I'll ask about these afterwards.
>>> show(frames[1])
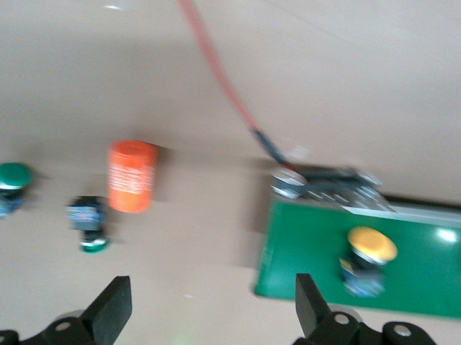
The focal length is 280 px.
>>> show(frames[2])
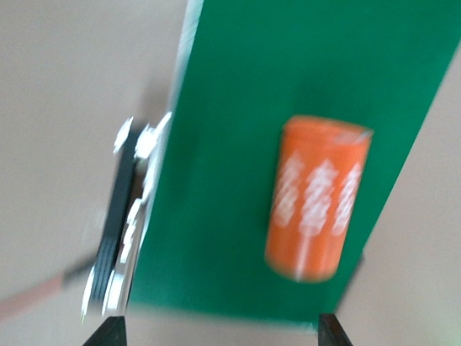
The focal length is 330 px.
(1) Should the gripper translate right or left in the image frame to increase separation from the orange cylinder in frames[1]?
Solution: Right.
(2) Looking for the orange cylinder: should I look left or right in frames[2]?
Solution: Right.
